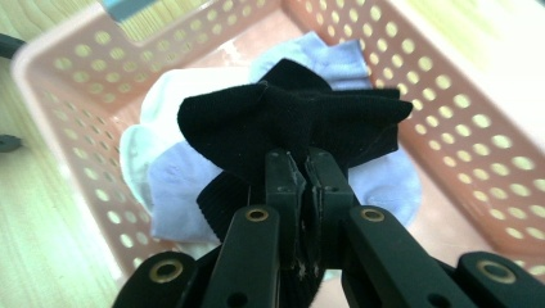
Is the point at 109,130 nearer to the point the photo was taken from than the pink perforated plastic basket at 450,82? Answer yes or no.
No
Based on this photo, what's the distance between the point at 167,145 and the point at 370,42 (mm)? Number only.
170
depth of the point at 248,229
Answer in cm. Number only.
7
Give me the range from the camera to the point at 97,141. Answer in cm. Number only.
19
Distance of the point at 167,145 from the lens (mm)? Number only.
222
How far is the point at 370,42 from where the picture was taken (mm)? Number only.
195
